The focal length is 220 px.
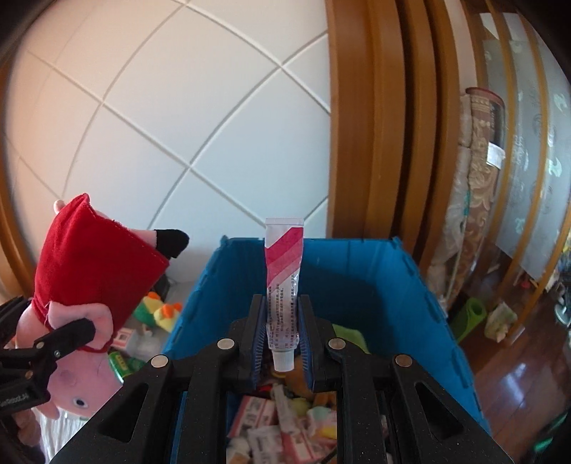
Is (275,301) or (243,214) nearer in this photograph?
(275,301)

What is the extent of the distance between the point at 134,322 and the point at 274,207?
0.53m

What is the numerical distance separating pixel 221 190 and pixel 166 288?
14.63 inches

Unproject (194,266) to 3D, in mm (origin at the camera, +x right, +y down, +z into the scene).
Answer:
(-289, 81, 664)

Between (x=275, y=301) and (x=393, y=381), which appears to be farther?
(x=275, y=301)

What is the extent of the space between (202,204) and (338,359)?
579 millimetres

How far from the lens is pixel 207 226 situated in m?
0.60

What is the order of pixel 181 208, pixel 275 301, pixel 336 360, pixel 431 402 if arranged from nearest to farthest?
pixel 431 402 → pixel 336 360 → pixel 275 301 → pixel 181 208

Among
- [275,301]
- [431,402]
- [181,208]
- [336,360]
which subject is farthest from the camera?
[181,208]

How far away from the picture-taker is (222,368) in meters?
0.06

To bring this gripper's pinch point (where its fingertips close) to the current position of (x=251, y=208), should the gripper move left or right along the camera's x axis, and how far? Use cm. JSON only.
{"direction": "left", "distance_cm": 9.1}

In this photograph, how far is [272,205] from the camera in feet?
1.92

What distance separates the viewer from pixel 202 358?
6.6 cm

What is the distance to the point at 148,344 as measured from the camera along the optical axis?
0.46 metres

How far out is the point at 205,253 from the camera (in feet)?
2.12

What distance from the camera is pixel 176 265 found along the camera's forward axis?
657 mm

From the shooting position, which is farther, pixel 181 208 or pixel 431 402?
pixel 181 208

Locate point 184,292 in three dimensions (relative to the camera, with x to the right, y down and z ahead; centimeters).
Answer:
(-32.5, 16.8, 65.4)

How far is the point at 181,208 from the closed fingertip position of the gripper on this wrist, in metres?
0.55

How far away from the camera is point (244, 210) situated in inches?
23.15

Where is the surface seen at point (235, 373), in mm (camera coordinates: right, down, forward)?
(-17, 45, 64)

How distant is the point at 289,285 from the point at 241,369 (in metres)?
0.06

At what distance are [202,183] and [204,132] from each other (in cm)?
13.7

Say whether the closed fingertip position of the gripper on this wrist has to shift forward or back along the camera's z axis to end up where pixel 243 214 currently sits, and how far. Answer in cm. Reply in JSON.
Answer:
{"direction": "forward", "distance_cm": 46.5}

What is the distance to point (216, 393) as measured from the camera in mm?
51

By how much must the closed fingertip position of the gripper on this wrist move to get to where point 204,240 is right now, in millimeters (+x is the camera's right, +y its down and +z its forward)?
(-238, -38, 496)

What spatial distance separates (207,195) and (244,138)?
0.18m
